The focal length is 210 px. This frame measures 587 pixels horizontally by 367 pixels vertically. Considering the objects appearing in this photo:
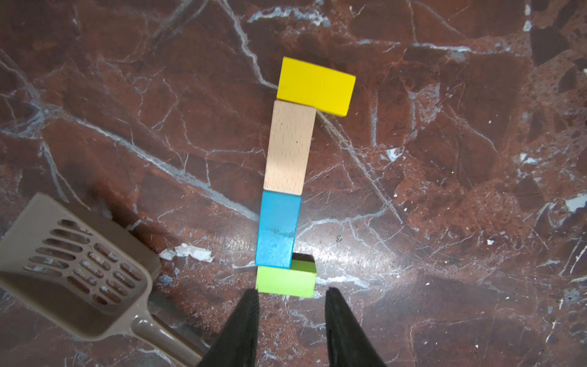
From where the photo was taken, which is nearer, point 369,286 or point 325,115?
point 325,115

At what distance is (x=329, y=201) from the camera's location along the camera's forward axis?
17.2 cm

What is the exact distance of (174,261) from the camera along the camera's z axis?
7.08 inches

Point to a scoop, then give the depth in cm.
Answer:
(79, 270), 17.8 cm

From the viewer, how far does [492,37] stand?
147 mm

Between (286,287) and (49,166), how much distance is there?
20.6 cm

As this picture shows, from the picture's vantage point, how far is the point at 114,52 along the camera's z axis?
14.1 cm

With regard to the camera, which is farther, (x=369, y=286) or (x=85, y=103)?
(x=369, y=286)

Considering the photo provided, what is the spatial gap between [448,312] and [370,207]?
0.448 ft

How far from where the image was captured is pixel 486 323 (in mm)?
208

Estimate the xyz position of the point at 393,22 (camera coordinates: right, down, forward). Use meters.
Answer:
(0.070, -0.104, 0.143)

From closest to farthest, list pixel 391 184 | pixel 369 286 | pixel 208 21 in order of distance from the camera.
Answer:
1. pixel 208 21
2. pixel 391 184
3. pixel 369 286

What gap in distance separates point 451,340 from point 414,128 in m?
0.210

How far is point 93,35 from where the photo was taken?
13.8 centimetres

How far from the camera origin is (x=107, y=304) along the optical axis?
18.6 cm

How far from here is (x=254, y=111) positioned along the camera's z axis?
153 millimetres

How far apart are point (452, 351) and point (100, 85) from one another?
1.270 ft

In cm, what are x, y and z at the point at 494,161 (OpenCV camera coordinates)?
(16.6, -1.6, 16.8)
